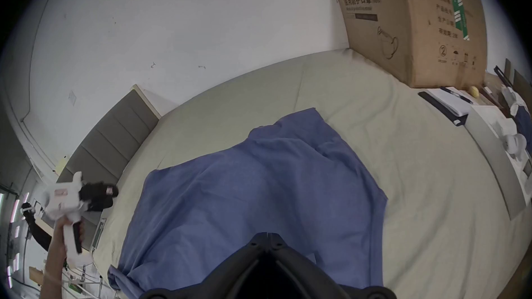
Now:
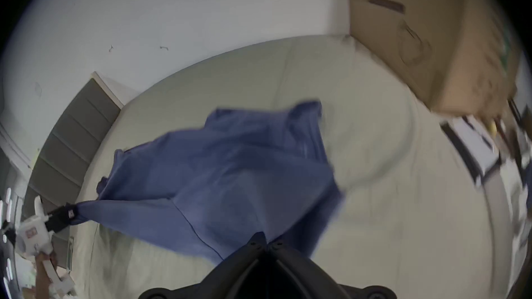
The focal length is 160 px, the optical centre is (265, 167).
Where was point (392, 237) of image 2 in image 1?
[383, 145]
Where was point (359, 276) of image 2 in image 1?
[367, 165]
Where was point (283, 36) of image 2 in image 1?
[298, 55]
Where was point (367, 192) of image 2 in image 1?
[361, 126]
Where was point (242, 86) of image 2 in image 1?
[274, 88]
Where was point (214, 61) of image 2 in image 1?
[246, 76]
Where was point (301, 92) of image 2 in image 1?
[316, 87]
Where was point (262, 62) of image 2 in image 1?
[286, 74]
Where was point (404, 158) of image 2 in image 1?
[385, 110]
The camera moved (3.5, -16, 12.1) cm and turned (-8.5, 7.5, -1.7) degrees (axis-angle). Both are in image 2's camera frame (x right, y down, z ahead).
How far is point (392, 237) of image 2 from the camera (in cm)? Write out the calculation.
Same point in image 1: (383, 145)
Lens distortion: too large to triangulate
Depth: about 14.5 cm
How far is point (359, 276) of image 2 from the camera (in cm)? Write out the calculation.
Same point in image 1: (367, 165)
Lens distortion: too large to triangulate
Depth: about 13.5 cm
